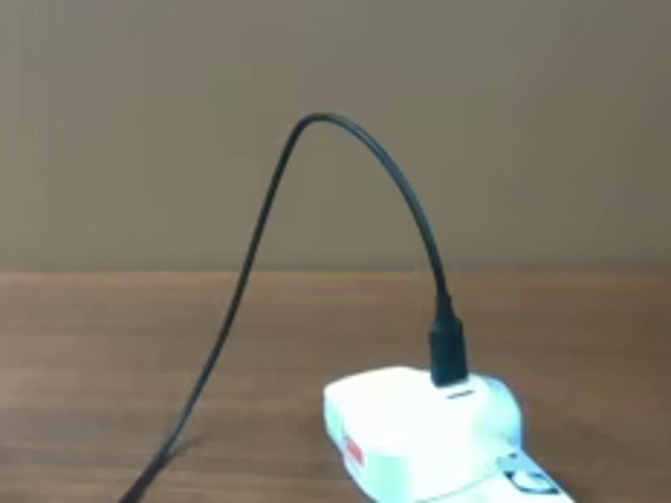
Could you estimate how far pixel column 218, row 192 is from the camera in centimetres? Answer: Looks like 64.0 cm.
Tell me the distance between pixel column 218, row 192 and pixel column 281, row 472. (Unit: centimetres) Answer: Around 25.9 cm, point to point.
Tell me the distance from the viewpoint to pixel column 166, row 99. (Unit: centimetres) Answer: 61.8 cm, roughly.
